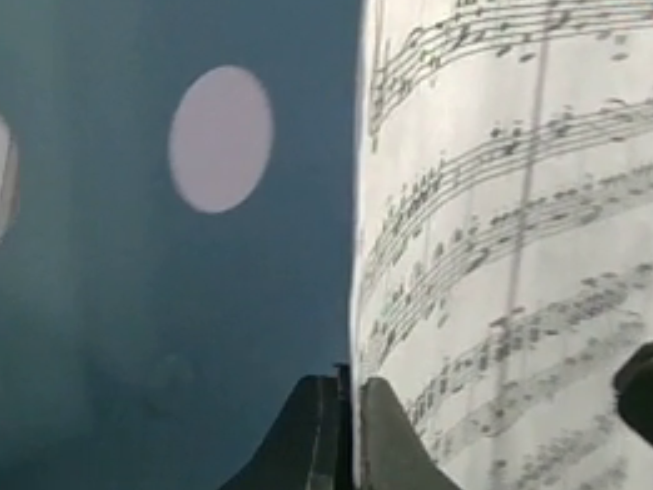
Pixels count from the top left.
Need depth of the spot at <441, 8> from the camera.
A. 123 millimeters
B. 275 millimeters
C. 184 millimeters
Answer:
C
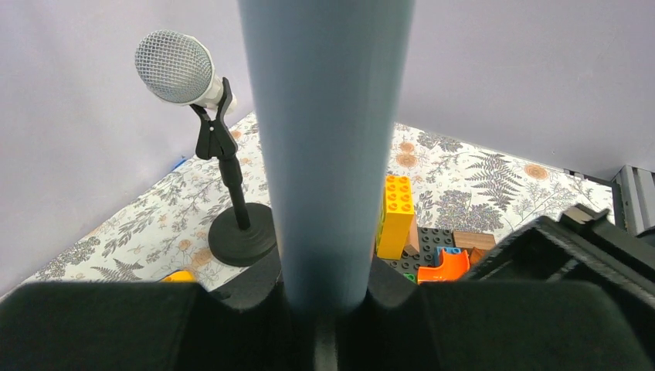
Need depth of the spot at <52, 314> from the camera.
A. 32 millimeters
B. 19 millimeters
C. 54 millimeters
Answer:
A
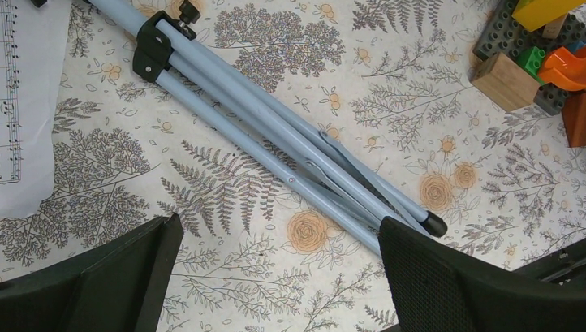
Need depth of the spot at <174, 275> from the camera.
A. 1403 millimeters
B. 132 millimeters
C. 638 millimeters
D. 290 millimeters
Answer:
D
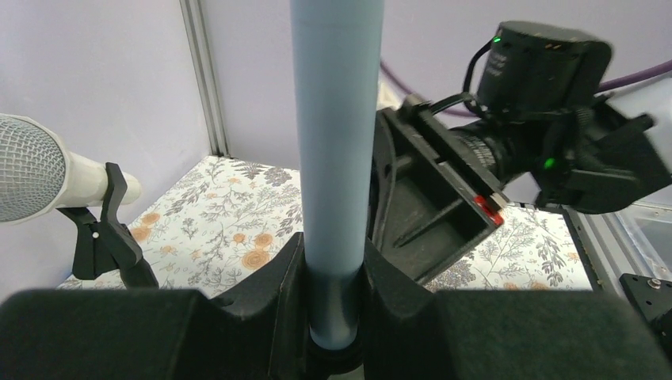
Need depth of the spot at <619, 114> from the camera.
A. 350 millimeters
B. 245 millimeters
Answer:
B
